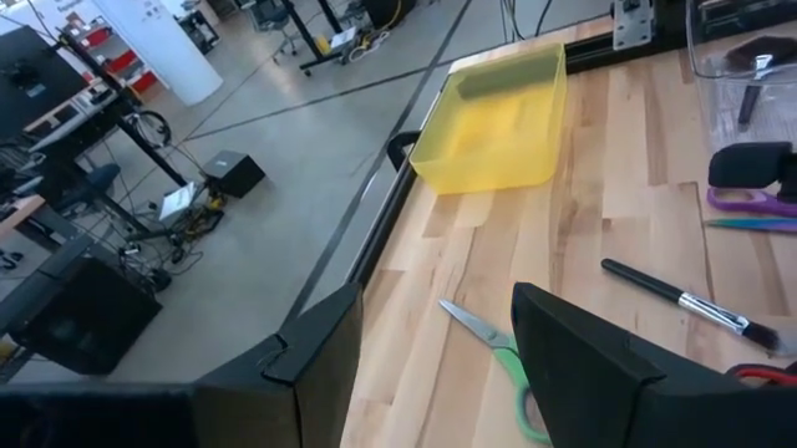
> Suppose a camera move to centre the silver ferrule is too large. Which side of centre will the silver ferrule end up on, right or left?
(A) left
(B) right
(A) left
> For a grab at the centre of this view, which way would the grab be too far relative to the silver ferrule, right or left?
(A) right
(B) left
(B) left
